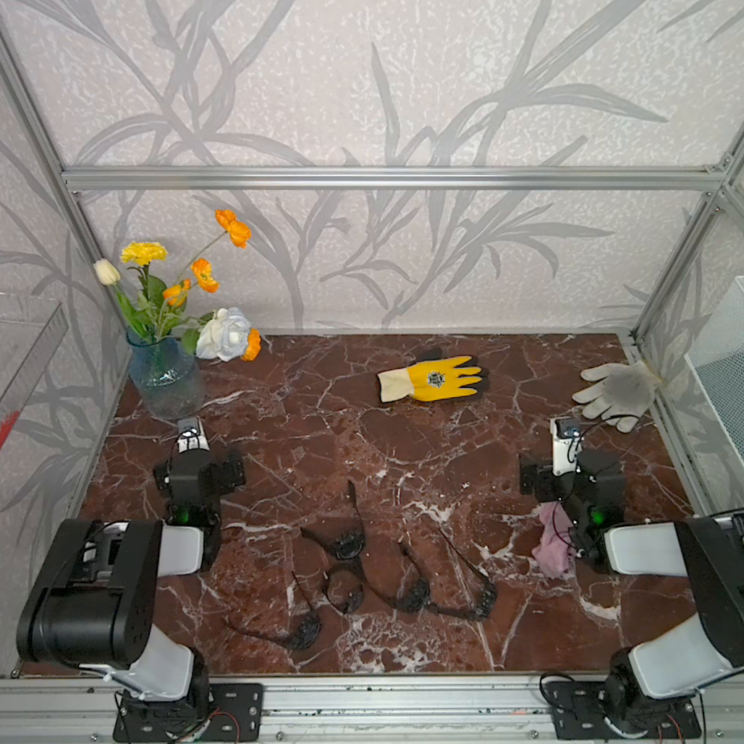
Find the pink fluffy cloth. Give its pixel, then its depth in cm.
(554, 551), 84.8 cm
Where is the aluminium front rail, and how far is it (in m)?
(496, 713), 0.761 m
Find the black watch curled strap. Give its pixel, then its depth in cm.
(346, 587), 86.8 cm
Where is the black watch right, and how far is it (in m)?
(483, 610), 0.803 m
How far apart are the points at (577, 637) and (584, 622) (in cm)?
2.8
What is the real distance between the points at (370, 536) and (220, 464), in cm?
28.5
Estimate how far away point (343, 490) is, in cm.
98.0
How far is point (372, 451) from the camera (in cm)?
103.3
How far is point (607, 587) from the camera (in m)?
0.868
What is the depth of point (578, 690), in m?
0.764
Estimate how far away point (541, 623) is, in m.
0.837
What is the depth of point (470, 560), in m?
0.892
